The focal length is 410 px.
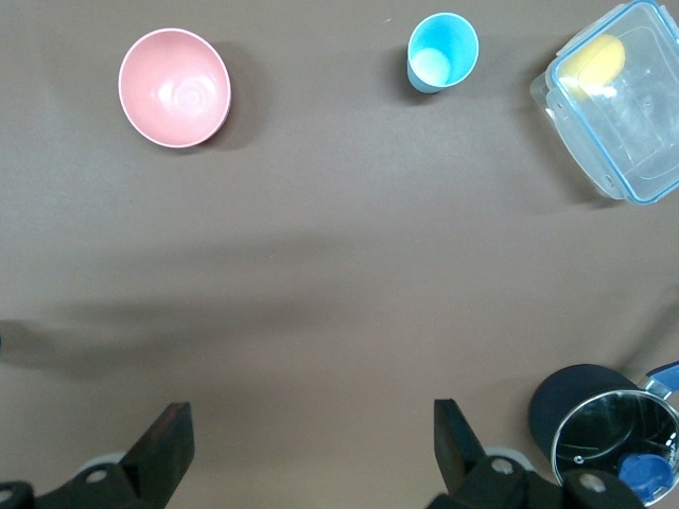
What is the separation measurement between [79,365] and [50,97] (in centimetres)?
37.8

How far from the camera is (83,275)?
0.578 meters

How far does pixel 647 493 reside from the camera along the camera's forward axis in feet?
1.683

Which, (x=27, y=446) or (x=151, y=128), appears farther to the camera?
(x=27, y=446)

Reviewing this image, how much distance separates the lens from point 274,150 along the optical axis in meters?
0.543

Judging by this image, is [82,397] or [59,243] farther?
[82,397]

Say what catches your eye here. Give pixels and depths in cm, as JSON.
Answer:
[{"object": "black pot", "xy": [594, 423], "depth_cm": 54.3}]

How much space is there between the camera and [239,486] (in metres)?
0.632

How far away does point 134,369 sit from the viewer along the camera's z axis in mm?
601

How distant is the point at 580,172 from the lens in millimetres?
540

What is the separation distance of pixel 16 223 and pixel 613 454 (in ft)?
2.874

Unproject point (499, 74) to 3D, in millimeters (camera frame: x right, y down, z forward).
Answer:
(201, -232, 522)

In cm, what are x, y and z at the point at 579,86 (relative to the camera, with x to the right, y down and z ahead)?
(27.9, -19.9, 47.7)

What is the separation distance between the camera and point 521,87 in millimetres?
524

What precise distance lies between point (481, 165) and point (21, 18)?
0.622 m

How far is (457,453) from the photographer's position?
4.64 inches

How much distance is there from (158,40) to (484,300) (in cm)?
53.2

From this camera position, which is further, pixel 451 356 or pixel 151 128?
pixel 451 356
